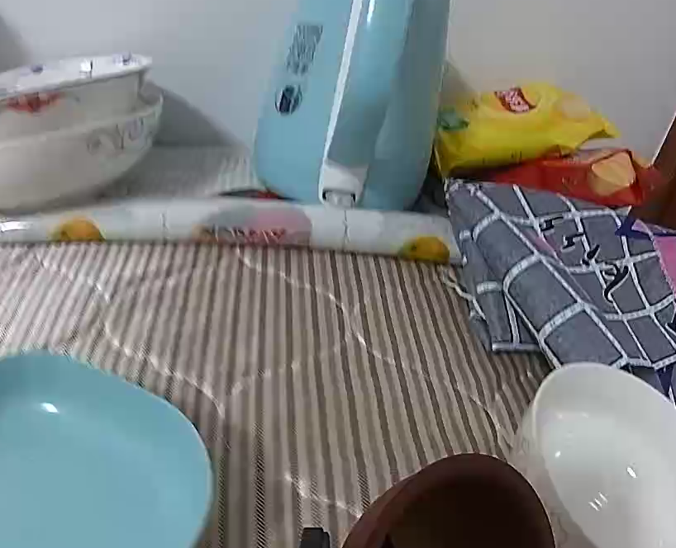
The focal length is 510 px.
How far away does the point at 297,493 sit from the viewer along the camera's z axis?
21.0cm

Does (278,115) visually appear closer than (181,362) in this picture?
No

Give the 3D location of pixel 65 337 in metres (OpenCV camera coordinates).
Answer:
(-0.156, 0.028, 0.261)

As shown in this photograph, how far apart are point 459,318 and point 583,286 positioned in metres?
0.094

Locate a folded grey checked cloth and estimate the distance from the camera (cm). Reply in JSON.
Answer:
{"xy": [599, 287], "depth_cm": 33.7}

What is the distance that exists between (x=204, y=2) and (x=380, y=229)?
11.33 inches

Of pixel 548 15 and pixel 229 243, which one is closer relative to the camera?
pixel 229 243

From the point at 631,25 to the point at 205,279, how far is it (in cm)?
53.5

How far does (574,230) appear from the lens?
0.355m

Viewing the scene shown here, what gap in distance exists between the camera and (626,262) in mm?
356

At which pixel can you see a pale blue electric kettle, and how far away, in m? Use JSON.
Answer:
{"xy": [351, 81], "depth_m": 0.291}

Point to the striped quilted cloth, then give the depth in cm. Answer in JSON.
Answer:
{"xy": [351, 353], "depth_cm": 29.0}

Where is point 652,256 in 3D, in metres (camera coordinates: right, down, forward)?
(0.250, -0.030, 0.356)

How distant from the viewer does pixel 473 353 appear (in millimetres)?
311

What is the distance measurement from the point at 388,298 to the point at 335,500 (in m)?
0.158

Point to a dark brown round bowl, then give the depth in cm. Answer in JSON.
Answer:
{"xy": [467, 543], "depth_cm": 11.8}

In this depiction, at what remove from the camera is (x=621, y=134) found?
553mm

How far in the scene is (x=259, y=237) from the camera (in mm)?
346

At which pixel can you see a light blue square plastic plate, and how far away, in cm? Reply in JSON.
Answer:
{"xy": [37, 526], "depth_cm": 16.0}

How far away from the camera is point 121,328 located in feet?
0.900

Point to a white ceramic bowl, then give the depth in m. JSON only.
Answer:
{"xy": [632, 477], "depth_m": 0.222}

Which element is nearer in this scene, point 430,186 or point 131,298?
point 131,298

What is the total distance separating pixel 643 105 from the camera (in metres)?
0.528
